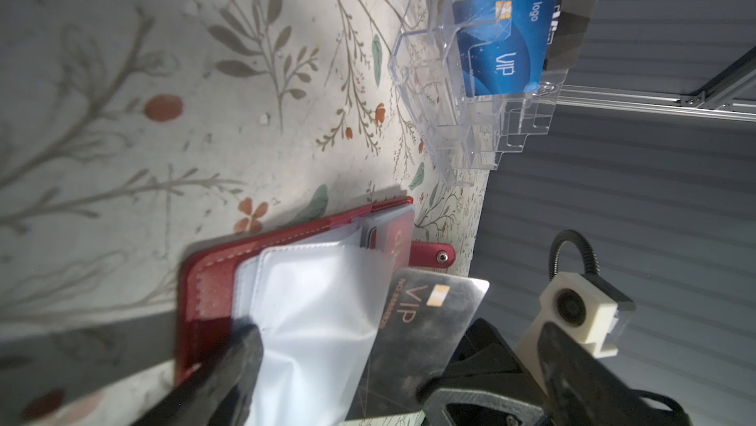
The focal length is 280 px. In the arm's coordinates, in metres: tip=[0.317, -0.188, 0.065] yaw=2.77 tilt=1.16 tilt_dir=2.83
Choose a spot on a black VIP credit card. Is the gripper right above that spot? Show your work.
Black VIP credit card: pixel (432, 301)
Going straight down, the gripper lands at: (317, 304)
Gap right in the image: about 0.024 m
Gap up in the image: about -0.006 m
Image right, in the arm's axes = (cos(yaw), sin(yaw)) = (cos(2.77), sin(2.77)) = (-0.932, 0.363)
Image up, in the arm's axes = (-sin(yaw), cos(yaw)) = (-0.363, -0.932)
Move = gap right * image right + gap up * image up = 0.024 * (-0.932, 0.363) + (-0.006) * (-0.363, -0.932) = (-0.020, 0.014) m
New position = tip + move = (0.317, -0.188) + (-0.020, 0.014) = (0.297, -0.174) m
Distance to move = sqrt((-0.020)^2 + 0.014^2) = 0.024 m
Lined up (within 0.02 m)? 0.024 >= 0.02, so no
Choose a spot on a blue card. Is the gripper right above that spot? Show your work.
Blue card: pixel (504, 46)
Going straight down, the gripper lands at: (317, 304)
Gap right in the image: about 0.145 m
Gap up in the image: about 0.085 m
Image right, in the arm's axes = (cos(yaw), sin(yaw)) = (cos(2.77), sin(2.77)) = (-0.932, 0.363)
Image up, in the arm's axes = (-sin(yaw), cos(yaw)) = (-0.363, -0.932)
Move = gap right * image right + gap up * image up = 0.145 * (-0.932, 0.363) + 0.085 * (-0.363, -0.932) = (-0.166, -0.027) m
New position = tip + move = (0.317, -0.188) + (-0.166, -0.027) = (0.151, -0.215) m
Distance to move = sqrt((-0.166)^2 + (-0.027)^2) = 0.168 m
Lined up (within 0.02 m)? 0.168 >= 0.02, so no
